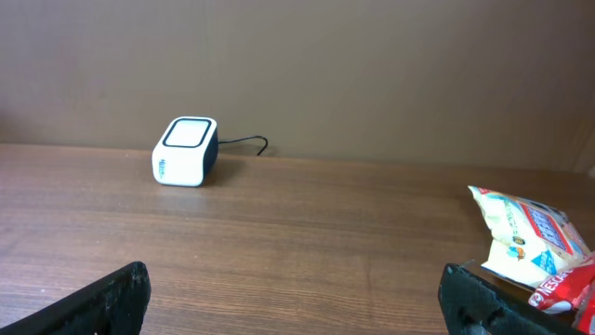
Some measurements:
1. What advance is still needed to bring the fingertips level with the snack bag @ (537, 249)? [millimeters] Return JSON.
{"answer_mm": 192}
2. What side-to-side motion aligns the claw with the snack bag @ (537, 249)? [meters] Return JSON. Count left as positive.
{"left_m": -0.267}
